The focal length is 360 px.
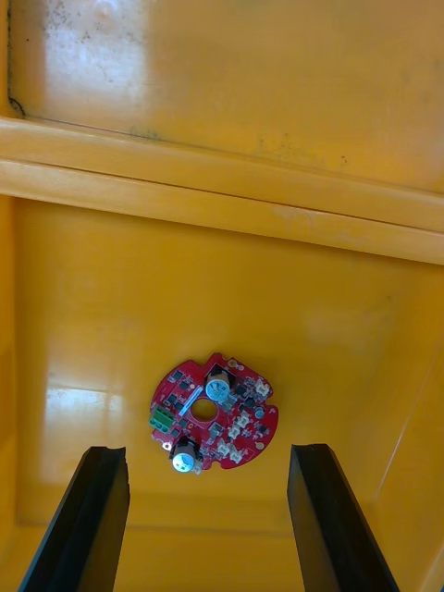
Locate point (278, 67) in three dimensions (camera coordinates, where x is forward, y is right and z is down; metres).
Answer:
(0.202, 0.037, -0.123)

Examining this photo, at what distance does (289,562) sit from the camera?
30.6 cm

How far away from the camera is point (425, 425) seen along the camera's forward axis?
275mm

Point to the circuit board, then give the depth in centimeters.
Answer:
[213, 413], 26.6 centimeters

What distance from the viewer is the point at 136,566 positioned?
0.290 m

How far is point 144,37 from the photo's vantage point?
192mm

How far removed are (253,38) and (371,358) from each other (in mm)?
223

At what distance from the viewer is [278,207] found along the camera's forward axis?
0.531 ft

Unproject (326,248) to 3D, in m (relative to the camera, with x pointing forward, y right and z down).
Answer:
(0.236, 0.074, -0.025)

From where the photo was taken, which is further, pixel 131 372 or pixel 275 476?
pixel 275 476

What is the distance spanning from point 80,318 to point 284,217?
153 mm

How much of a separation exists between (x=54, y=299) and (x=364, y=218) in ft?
0.628

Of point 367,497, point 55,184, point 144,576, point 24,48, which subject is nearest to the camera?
point 55,184

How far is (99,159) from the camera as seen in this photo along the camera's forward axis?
150 millimetres

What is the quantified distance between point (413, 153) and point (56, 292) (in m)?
0.242

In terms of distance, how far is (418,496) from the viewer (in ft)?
0.902

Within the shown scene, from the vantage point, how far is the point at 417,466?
10.97 inches

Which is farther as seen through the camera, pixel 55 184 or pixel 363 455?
pixel 363 455
